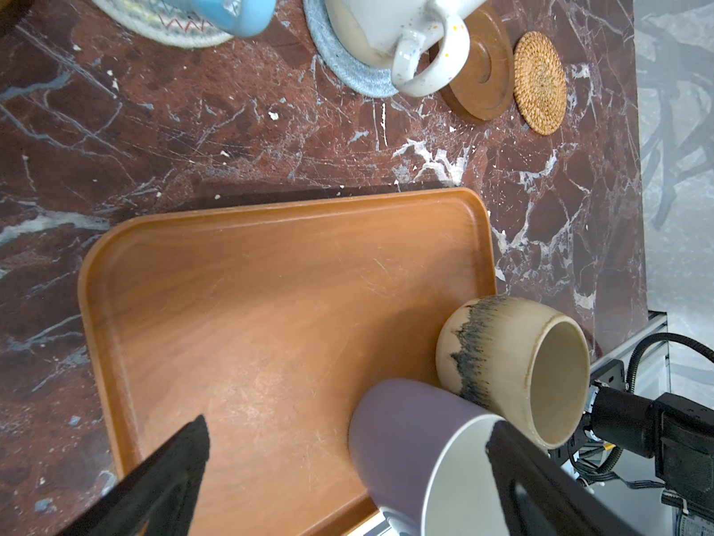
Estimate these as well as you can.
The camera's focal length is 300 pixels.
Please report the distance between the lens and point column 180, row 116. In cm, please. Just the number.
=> 17.2
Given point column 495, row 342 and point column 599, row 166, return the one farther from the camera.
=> point column 599, row 166
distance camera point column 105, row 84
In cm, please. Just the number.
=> 15.4
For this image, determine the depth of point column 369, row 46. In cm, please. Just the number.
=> 20.0
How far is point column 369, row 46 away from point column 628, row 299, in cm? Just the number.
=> 55.0
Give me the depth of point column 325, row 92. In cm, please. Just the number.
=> 22.0
